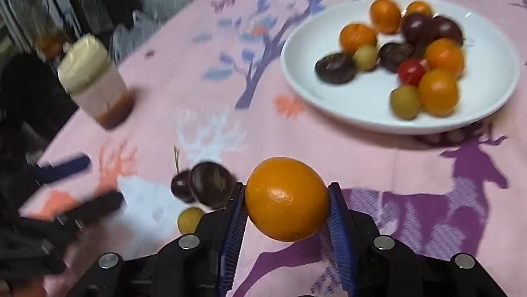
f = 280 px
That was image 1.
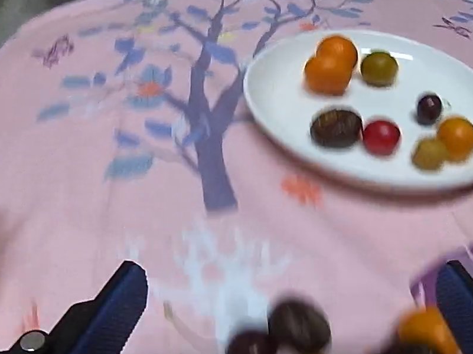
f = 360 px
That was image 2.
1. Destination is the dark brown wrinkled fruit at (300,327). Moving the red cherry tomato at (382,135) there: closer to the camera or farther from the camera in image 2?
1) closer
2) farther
1) closer
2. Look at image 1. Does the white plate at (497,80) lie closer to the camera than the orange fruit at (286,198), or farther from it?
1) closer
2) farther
2) farther
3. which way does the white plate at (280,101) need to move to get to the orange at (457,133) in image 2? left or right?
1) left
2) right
2) right
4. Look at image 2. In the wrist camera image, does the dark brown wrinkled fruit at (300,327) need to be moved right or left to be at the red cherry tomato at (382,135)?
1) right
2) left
1) right
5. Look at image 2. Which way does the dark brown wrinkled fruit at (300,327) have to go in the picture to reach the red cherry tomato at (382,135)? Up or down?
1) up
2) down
1) up
